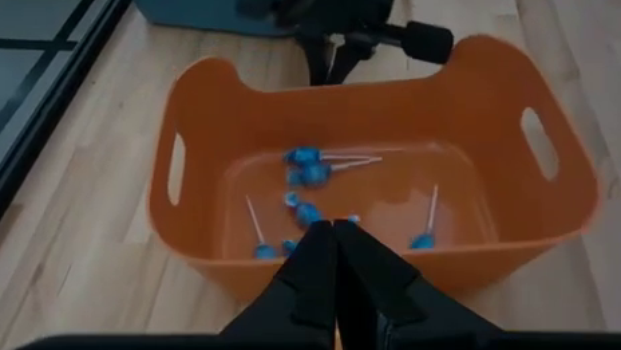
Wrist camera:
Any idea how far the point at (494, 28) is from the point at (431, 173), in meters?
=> I get 0.243 m.
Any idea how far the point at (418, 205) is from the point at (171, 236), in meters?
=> I get 0.215 m.
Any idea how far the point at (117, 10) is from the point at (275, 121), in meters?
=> I get 0.341 m.
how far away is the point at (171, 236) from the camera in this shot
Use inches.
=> Approximately 11.7 in.
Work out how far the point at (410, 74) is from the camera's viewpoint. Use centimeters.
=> Estimated at 49.4 cm.
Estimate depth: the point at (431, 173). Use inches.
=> The point at (431, 173) sits about 16.1 in away.
